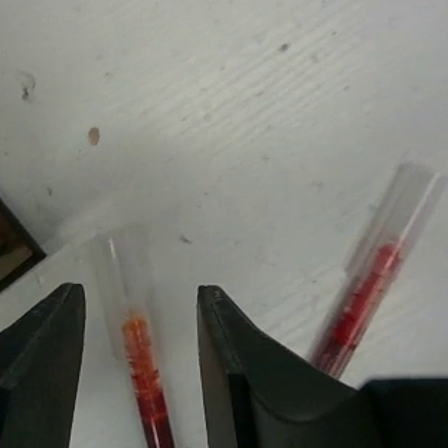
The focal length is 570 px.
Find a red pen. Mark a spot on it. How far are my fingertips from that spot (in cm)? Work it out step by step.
Where the fingertips would meet: at (138, 293), depth ≈ 14.9 cm
Red pen: at (408, 203), depth ≈ 19.4 cm
Forward = object depth - fingertip depth = 19.4 - 14.9 = 4.5 cm
Right of the fingertips ≈ 9.1 cm
Down from the fingertips ≈ -2.6 cm
Straight-line distance = sqrt(forward^2 + right^2 + down^2) = sqrt(4.5^2 + 9.1^2 + (-2.6)^2) = 10.5 cm
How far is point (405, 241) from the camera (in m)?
0.195
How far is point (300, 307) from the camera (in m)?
0.197
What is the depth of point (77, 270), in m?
0.194
